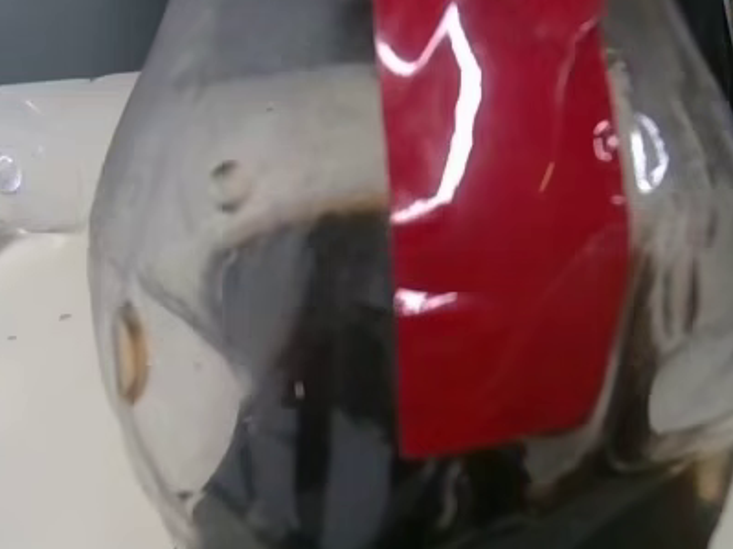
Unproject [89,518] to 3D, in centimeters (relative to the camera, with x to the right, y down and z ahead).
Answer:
(-7.6, 6.7, 19.1)

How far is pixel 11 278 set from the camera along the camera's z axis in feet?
0.991

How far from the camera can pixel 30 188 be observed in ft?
1.063

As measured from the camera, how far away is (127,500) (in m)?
0.196

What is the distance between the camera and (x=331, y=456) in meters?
0.092

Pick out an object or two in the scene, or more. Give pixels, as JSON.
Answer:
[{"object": "red strap", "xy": [496, 173]}]

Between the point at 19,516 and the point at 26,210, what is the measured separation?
6.99 inches

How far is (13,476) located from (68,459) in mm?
16

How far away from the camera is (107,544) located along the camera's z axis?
18.3 cm

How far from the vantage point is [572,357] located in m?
0.115

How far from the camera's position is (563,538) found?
0.106 meters

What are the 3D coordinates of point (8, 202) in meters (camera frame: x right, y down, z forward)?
(-0.161, -0.032, 0.323)

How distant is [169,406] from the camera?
0.475 ft
